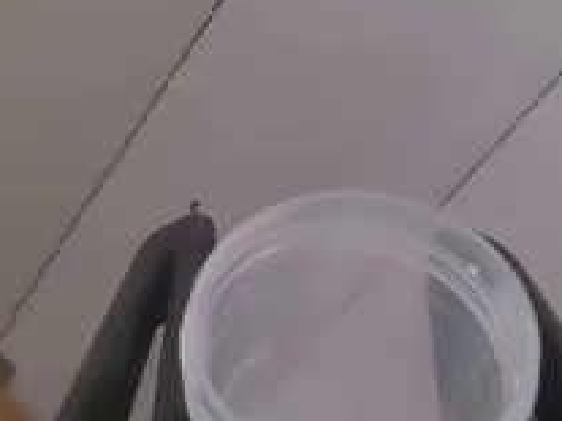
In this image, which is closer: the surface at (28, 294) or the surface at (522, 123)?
the surface at (522, 123)
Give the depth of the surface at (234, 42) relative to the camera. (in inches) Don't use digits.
forty-seven inches
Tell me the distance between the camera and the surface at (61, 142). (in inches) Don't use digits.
fifty-one inches
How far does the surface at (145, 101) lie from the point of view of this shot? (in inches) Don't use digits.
fifty inches
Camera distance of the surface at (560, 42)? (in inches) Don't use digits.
forty inches
